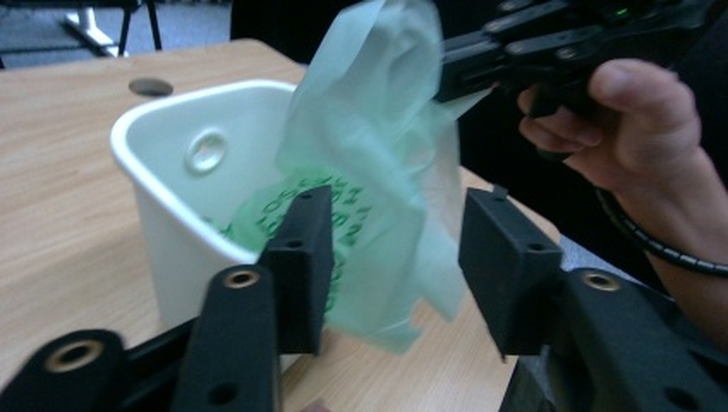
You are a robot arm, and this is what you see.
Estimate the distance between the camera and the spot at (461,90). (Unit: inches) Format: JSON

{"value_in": 7.0}

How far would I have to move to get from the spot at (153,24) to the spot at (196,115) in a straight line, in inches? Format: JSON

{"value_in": 48.2}

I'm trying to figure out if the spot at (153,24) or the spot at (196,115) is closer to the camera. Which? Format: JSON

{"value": "spot at (196,115)"}

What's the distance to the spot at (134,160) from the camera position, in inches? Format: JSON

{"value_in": 6.0}

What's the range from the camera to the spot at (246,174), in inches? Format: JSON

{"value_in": 10.1}

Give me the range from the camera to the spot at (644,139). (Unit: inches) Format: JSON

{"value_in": 7.6}

